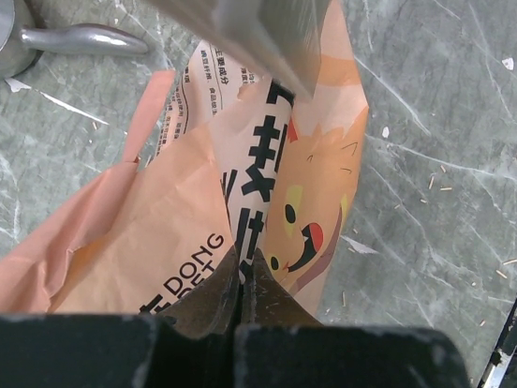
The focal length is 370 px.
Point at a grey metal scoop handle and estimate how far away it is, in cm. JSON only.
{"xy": [81, 38], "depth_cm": 24.5}
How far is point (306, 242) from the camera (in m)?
0.187
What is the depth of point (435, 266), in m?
0.264
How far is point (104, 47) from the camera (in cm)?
24.6
